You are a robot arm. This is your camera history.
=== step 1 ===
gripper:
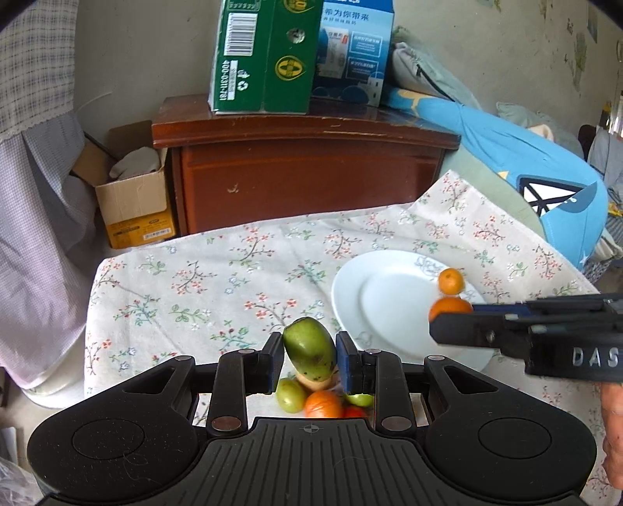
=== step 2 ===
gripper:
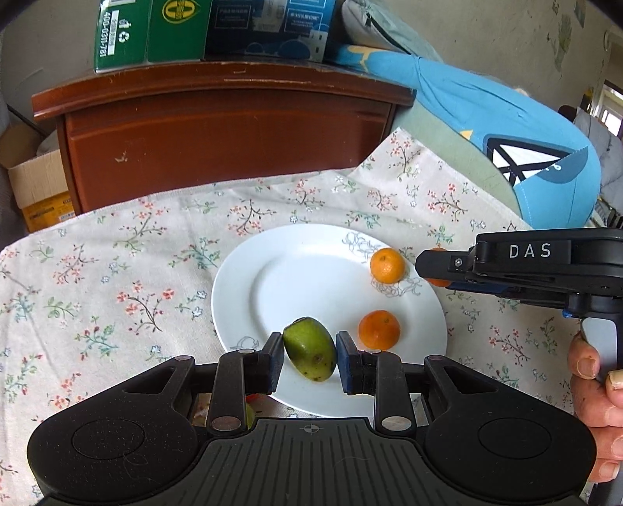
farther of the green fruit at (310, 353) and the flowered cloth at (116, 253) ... The flowered cloth
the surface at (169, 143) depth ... 10.6 in
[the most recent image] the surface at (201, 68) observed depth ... 8.5 in
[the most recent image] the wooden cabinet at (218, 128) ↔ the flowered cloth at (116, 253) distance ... 6.8 in
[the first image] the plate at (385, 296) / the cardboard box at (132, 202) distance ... 16.3 in
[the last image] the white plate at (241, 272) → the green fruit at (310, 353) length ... 5.0 in
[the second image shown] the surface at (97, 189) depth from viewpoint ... 9.9 in
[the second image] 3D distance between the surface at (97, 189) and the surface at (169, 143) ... 3.9 in
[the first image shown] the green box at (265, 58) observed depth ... 10.1 in
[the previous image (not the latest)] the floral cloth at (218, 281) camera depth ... 12.8 in
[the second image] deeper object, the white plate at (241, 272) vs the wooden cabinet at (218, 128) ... The wooden cabinet
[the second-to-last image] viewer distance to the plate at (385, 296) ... 13.1 in
